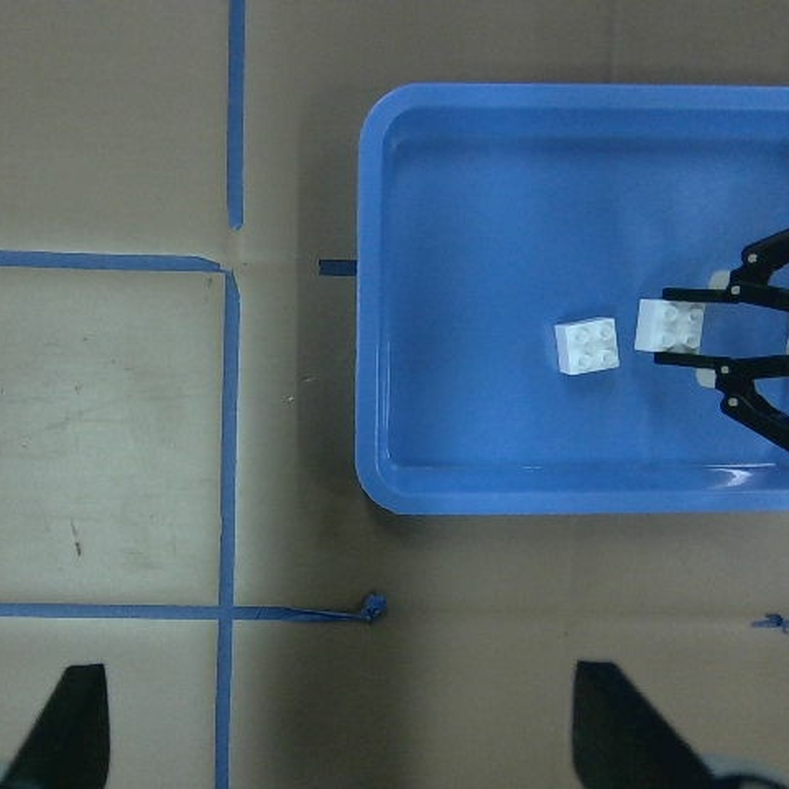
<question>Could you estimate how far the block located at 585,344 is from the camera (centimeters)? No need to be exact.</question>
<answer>About 49 centimeters.</answer>
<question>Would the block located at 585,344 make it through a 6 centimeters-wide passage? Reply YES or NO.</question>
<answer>YES.</answer>
